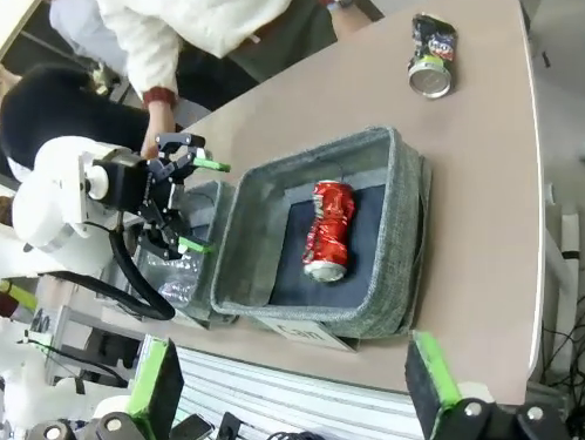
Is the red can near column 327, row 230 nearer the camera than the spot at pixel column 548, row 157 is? Yes.
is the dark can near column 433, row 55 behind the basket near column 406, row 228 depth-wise Yes.
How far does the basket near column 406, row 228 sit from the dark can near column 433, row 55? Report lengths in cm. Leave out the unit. 25.2
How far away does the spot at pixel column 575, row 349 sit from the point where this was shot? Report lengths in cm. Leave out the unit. 99.3
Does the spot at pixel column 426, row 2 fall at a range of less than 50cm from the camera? No.
